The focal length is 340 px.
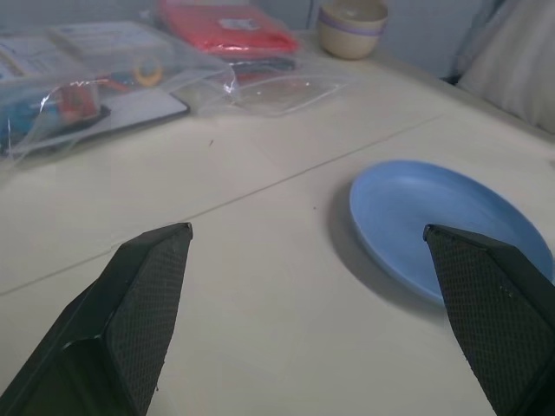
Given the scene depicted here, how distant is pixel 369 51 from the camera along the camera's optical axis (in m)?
0.687

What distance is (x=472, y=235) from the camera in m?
0.086

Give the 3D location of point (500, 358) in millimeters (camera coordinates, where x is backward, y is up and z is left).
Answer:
(-69, -30, -45)

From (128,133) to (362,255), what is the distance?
28.7 cm

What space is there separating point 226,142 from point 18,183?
0.680ft

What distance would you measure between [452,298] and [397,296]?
0.202 meters

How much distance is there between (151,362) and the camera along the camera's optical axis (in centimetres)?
7.2

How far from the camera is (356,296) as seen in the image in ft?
0.894

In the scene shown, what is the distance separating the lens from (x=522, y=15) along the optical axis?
0.557 meters

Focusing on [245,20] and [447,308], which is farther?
[245,20]

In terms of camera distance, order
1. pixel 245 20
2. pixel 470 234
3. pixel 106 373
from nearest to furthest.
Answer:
pixel 106 373
pixel 470 234
pixel 245 20

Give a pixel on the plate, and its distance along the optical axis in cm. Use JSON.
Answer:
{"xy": [434, 208], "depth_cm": 36.4}

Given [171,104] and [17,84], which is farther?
[171,104]

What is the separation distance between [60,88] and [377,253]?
0.349 metres

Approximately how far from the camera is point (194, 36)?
47.2 cm

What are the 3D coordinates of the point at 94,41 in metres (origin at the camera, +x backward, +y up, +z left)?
(-0.417, 0.207, 0.224)

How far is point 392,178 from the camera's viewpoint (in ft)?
1.249

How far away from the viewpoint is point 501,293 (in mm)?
68
